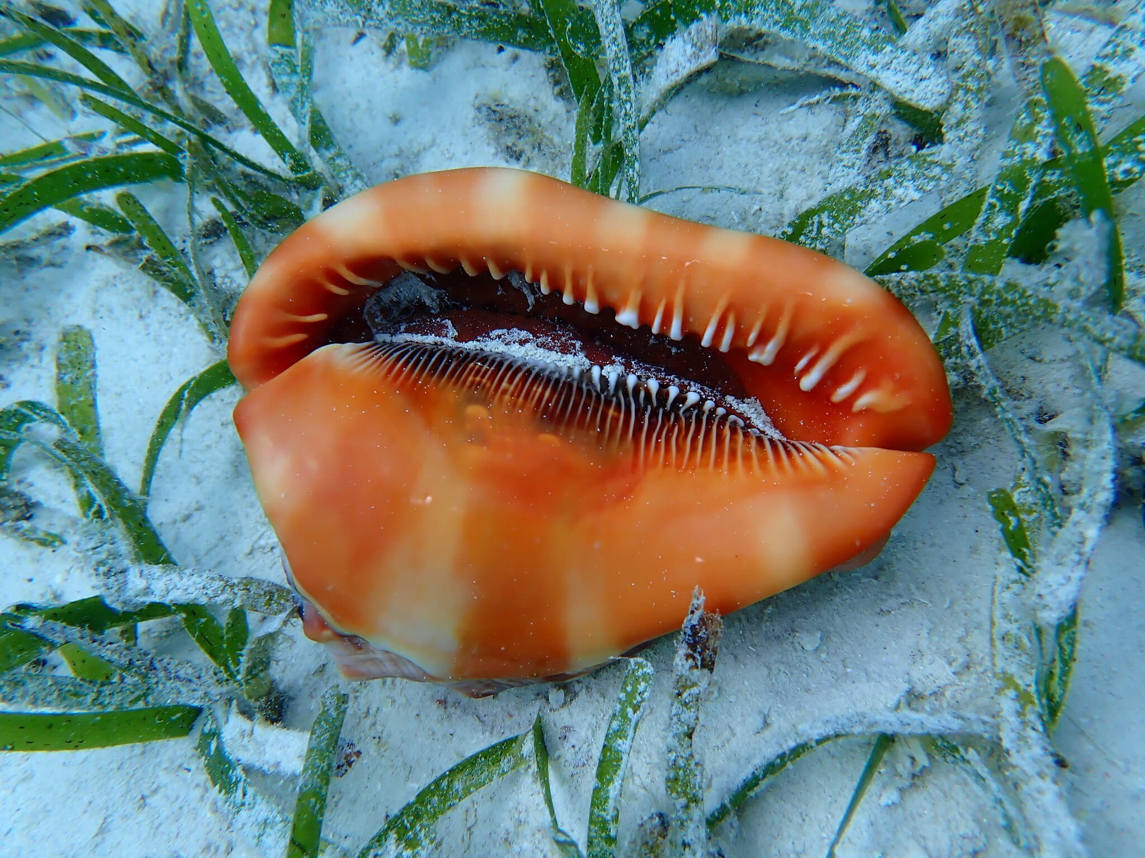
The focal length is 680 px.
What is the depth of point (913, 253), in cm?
15.8
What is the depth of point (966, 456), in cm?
15.2
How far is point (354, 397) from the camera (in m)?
0.149
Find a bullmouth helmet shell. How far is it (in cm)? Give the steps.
Pixel: (566, 420)
Opposite edges: (240, 425), (949, 414)
Span in pixels = √((949 − 240)² + (425 − 414)²) = 709 px
True span ≈ 15.0 cm
Distance = focal length × true span ÷ span in pixels = 680 × 15.0 ÷ 709 = 14.4 cm
